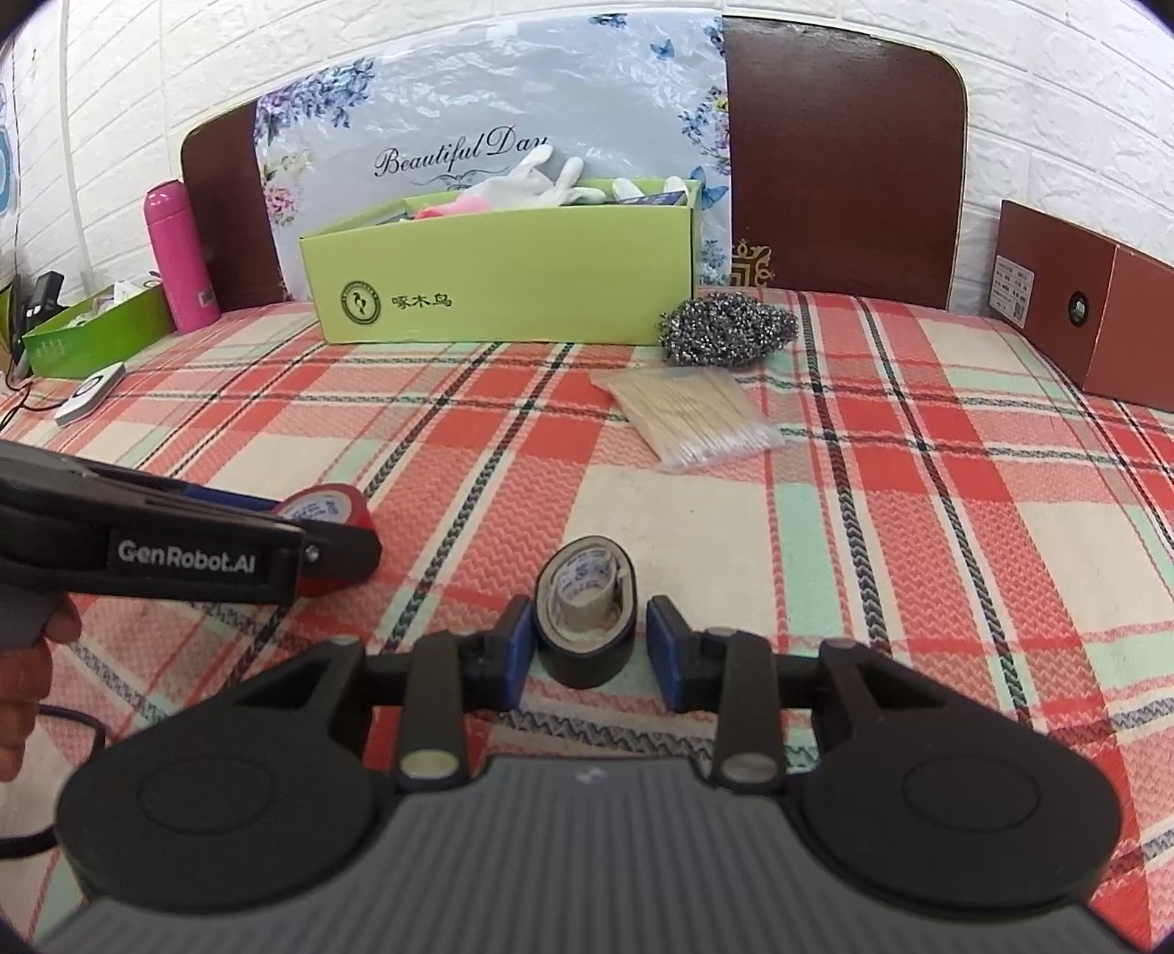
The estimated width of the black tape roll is 0.026m.
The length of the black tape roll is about 0.041m.
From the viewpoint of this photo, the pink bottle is 0.475m away.
